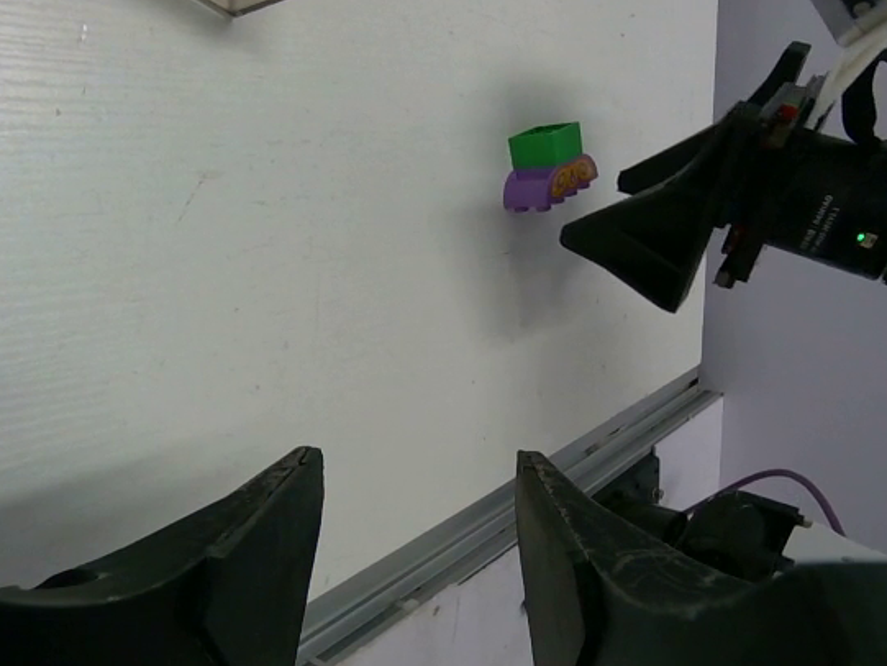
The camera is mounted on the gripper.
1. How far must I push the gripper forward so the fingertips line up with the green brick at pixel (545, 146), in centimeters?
roughly 27.1 centimeters
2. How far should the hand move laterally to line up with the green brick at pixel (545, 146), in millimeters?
right by 65 millimeters
